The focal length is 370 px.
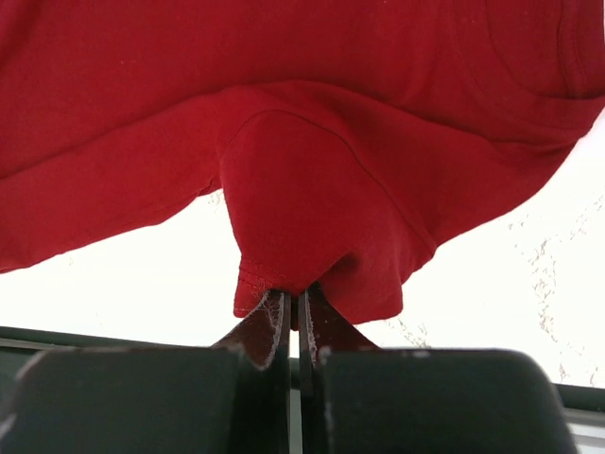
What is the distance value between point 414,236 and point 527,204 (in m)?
0.090

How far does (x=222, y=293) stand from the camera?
33.9 cm

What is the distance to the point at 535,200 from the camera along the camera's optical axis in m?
0.269

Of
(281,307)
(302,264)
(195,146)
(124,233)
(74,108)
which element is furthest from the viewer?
(124,233)

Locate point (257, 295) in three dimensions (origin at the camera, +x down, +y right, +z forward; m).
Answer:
(0.025, -0.016, 0.136)

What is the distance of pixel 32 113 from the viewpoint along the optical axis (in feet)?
0.999

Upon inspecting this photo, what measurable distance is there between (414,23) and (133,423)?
27.9 cm

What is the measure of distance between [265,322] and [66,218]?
0.997 ft

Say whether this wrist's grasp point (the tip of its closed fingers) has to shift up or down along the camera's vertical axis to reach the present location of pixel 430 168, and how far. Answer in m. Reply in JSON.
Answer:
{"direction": "up", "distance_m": 0.062}

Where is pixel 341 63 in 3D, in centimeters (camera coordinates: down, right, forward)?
(-11.5, 2.9, 25.9)

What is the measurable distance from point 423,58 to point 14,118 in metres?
0.331

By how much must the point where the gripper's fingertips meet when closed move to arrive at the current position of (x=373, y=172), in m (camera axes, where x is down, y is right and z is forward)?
(-0.057, 0.050, 0.097)

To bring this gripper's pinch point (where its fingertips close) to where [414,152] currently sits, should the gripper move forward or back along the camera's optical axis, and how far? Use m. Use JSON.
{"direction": "forward", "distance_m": 0.104}

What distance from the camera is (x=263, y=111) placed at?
252mm

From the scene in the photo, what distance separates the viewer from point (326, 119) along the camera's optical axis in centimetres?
24.8

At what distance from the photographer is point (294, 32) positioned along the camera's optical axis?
25.9 centimetres

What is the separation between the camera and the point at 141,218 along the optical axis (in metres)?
0.310

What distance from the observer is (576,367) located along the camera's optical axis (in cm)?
30.2

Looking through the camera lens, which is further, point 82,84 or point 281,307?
point 82,84

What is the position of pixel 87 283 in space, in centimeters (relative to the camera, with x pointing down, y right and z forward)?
(5.5, -21.1, 36.2)

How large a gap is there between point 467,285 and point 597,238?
9.7cm

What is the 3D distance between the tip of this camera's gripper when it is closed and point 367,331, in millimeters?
198

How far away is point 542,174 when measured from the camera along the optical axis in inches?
9.96

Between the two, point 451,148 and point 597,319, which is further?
point 597,319

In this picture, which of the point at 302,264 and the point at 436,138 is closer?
the point at 302,264

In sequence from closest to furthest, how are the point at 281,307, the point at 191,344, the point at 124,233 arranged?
the point at 281,307
the point at 124,233
the point at 191,344

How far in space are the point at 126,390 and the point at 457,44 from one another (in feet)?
0.917
